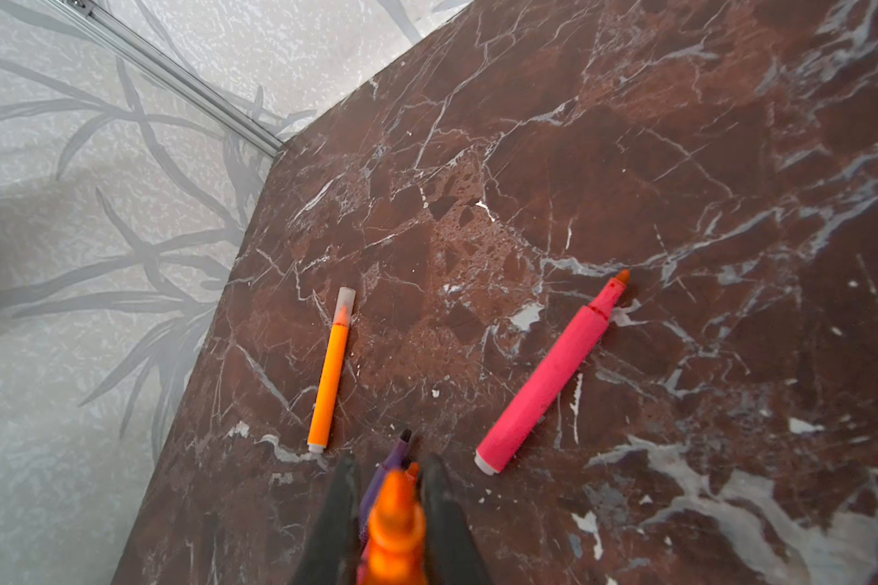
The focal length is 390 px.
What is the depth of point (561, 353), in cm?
20.1
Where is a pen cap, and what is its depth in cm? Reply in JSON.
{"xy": [343, 310], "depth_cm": 36.3}
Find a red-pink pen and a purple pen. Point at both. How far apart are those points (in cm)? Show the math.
Red-pink pen: pixel (539, 392), depth ≈ 20.2 cm
Purple pen: pixel (397, 459), depth ≈ 25.1 cm
Gap across the image ≈ 9.2 cm
Depth gap = 25.1 − 20.2 = 4.9 cm
Straight-line distance = √(gap across the image² + depth gap²) = √(9.2² + 4.9²) = 10.4 cm
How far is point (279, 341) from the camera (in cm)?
44.6
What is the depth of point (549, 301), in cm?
23.2
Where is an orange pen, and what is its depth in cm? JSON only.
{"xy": [332, 368], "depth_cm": 33.8}
